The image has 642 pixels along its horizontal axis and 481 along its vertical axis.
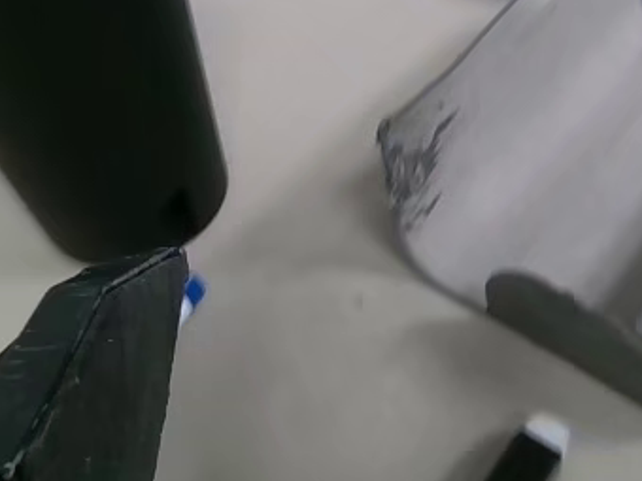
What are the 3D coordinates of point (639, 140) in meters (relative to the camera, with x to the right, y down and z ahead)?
(0.095, -0.030, 0.214)

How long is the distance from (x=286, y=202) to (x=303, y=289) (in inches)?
1.33

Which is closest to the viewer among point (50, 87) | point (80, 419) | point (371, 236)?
point (80, 419)

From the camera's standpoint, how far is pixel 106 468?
75 millimetres

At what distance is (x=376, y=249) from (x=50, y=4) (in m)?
0.10

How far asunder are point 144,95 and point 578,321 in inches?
4.18

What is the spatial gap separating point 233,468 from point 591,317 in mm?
81

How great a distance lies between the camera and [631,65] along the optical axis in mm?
232

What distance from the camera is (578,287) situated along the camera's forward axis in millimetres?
181

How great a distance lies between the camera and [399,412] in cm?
16.8

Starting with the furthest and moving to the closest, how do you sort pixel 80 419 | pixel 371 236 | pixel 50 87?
pixel 371 236 → pixel 50 87 → pixel 80 419

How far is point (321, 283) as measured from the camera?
194 mm

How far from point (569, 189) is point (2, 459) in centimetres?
17.5

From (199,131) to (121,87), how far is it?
0.105 feet

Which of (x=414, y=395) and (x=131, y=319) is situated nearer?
(x=131, y=319)

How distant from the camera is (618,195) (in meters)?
0.20

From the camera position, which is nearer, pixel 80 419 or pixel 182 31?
pixel 80 419

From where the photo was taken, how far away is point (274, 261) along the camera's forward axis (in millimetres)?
202

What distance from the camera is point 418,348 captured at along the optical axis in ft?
0.58

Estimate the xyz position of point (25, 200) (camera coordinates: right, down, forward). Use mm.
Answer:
(-73, -10, 187)

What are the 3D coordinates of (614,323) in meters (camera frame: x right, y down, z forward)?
(0.056, 0.016, 0.139)

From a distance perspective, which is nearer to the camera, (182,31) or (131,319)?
(131,319)

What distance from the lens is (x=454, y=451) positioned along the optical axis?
0.16m
